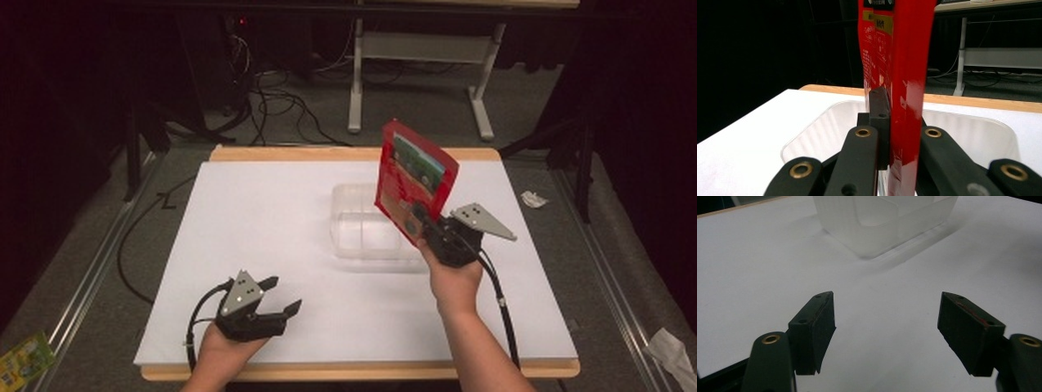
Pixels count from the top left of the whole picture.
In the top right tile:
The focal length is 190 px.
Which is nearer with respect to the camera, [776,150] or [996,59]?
[776,150]

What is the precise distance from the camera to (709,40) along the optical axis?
87.2 cm

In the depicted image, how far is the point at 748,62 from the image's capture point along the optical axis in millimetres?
1046

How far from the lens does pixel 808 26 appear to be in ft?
4.594

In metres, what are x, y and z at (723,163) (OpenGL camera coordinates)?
(-0.277, -0.123, -0.361)

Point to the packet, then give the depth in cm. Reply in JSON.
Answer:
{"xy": [898, 69], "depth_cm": 5.2}

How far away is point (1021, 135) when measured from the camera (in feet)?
0.972

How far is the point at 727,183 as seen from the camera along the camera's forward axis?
1.030ft

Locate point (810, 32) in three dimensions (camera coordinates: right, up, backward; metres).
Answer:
(-0.443, 0.490, -1.410)

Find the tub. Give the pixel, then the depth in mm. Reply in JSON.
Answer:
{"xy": [970, 131], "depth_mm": 226}

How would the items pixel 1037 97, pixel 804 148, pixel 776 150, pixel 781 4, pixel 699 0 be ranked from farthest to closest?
pixel 1037 97 → pixel 781 4 → pixel 699 0 → pixel 776 150 → pixel 804 148

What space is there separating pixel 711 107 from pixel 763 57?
384mm

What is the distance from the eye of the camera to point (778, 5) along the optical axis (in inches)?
46.94

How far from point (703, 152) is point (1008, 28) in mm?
1873

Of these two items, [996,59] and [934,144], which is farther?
[996,59]

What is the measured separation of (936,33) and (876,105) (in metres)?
1.908

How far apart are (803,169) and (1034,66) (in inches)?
70.36

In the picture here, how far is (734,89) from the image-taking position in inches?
38.93

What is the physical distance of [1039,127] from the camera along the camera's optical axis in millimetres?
306
